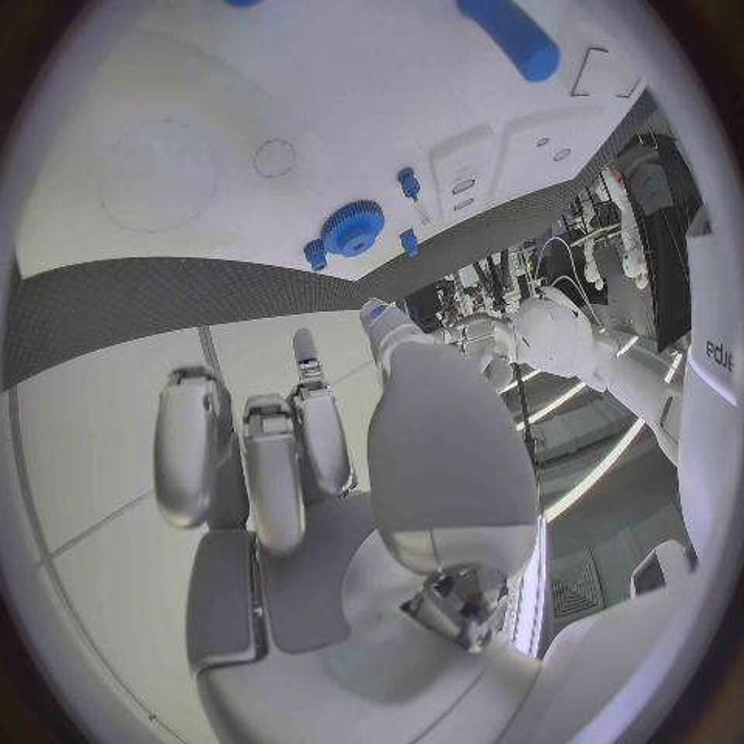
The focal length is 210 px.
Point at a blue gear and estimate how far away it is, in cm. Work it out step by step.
Location: (349, 231)
Endpoints: (329, 253), (377, 205)
Size in the image = √((377 − 329)² + (253 − 205)²) = 68 px
Actual size ≈ 5.9 cm
Depth = focal length × actual size / size in the image = 210 × 5.9 / 68 = 18.2 cm
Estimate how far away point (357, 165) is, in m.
0.119
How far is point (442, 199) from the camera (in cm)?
18.0
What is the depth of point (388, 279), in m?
0.463
